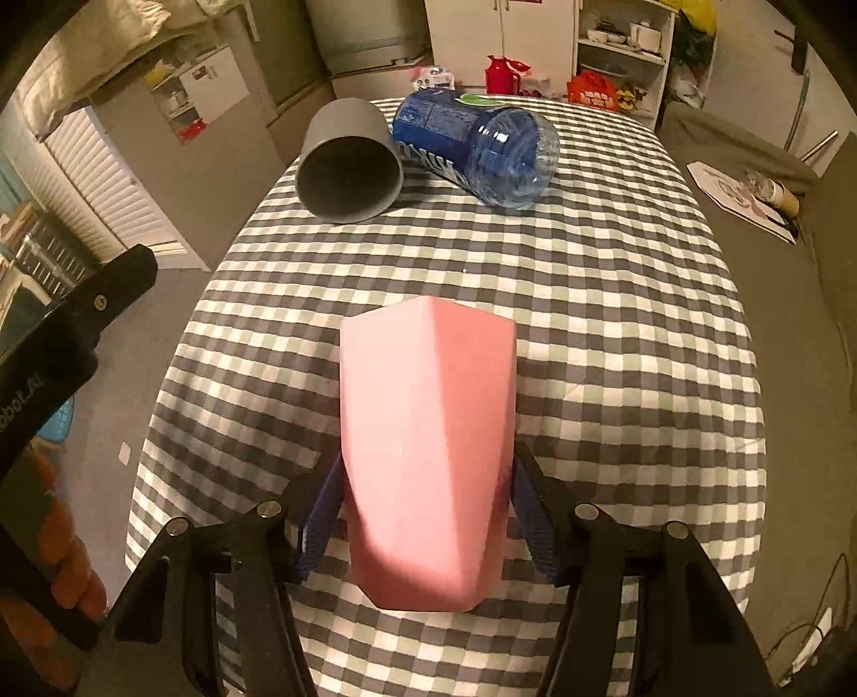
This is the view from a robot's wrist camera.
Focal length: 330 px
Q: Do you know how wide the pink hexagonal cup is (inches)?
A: 2.0 inches
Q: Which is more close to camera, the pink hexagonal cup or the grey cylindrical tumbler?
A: the pink hexagonal cup
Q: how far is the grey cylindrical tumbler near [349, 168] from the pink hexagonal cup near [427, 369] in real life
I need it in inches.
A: 8.8 inches
